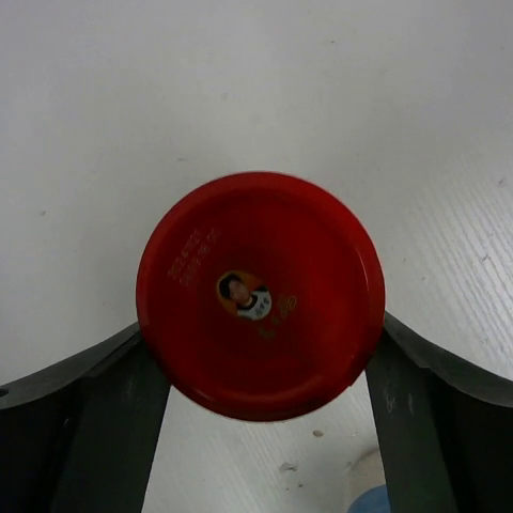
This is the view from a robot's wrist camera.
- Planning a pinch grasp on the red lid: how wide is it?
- 6.4 centimetres.
